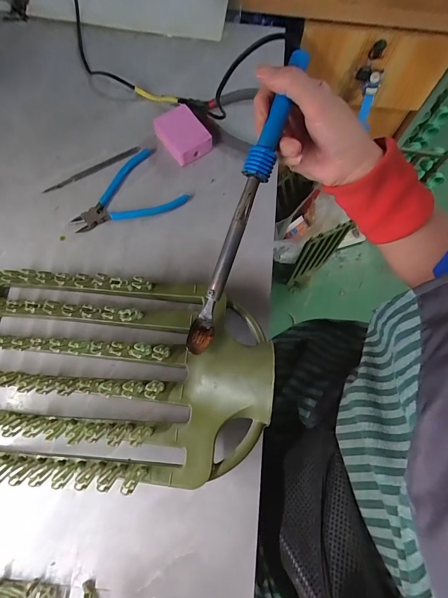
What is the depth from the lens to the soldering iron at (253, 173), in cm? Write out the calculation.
Opposite edges: (297, 50), (194, 355)
Actual size across the line of sight ≈ 30.2 cm
Apparent size = √((297 - 194)² + (355 - 50)²) = 322 px
Focal length ≈ 330 px
Distance = focal length × actual size / apparent size = 330 × 30.2 / 322 = 31.0 cm
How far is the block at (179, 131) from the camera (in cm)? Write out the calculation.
Opposite edges: (165, 112), (200, 158)
Actual size across the line of sight ≈ 8.2 cm
Apparent size = √((200 - 165)² + (158 - 112)²) = 58 px
Distance = focal length × actual size / apparent size = 330 × 8.2 / 58 = 46.7 cm
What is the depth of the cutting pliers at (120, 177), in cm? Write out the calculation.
Opposite edges: (70, 222), (191, 197)
Actual size across the line of sight ≈ 16.9 cm
Apparent size = √((191 - 70)² + (222 - 197)²) = 124 px
Distance = focal length × actual size / apparent size = 330 × 16.9 / 124 = 45.0 cm
